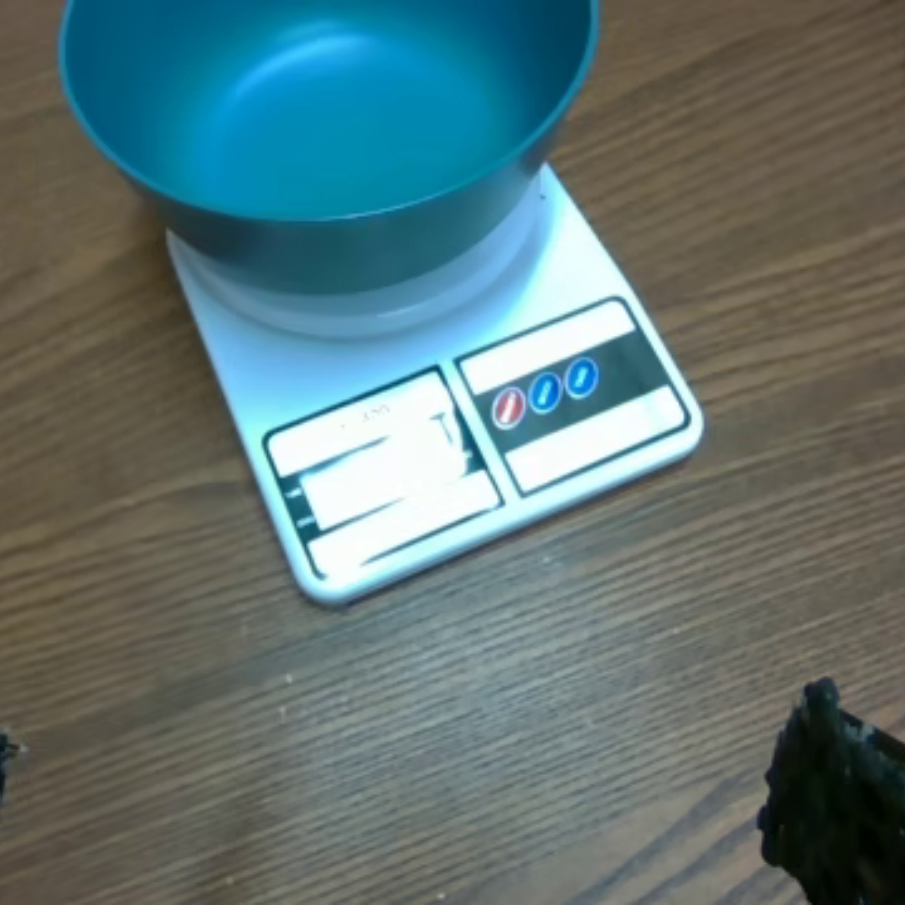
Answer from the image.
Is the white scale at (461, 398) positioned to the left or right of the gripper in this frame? Going by the photo, right.
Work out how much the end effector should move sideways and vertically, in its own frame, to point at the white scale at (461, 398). You'd move 0.022 meters to the right and 0.037 meters down.
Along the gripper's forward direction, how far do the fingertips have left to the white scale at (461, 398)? Around 0.196 meters to go.
